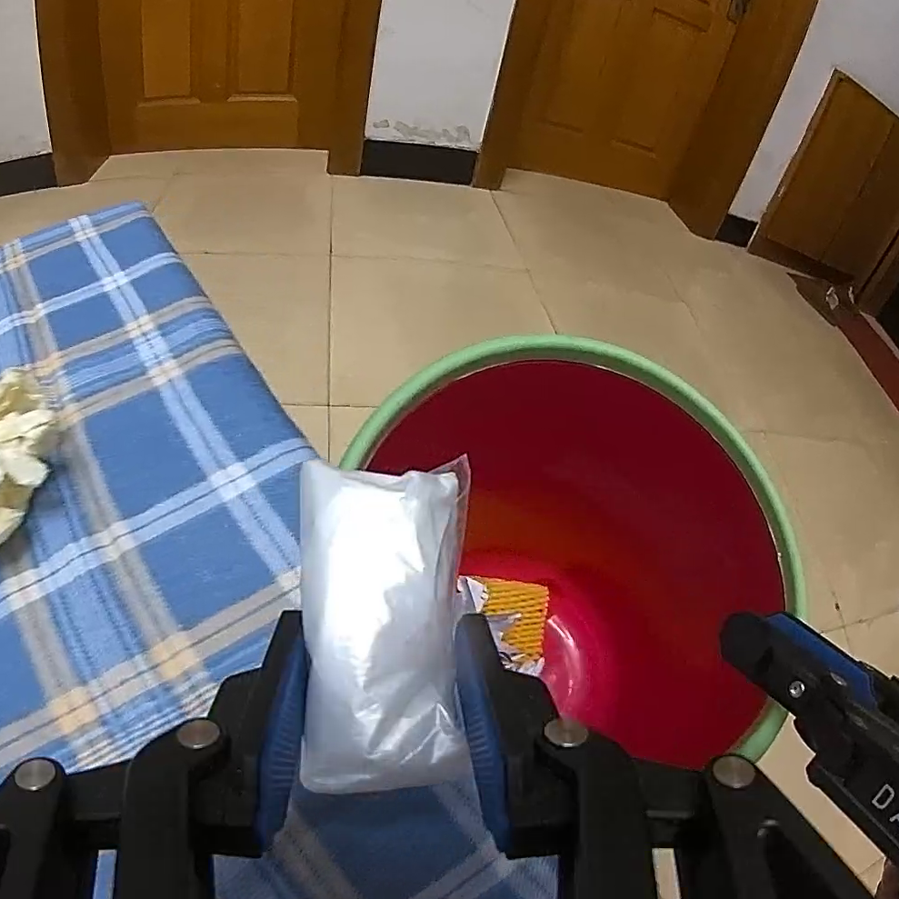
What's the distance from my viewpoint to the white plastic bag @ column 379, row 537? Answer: Approx. 11.3 cm.
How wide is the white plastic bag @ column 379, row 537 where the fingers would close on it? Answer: Approx. 3.1 cm.
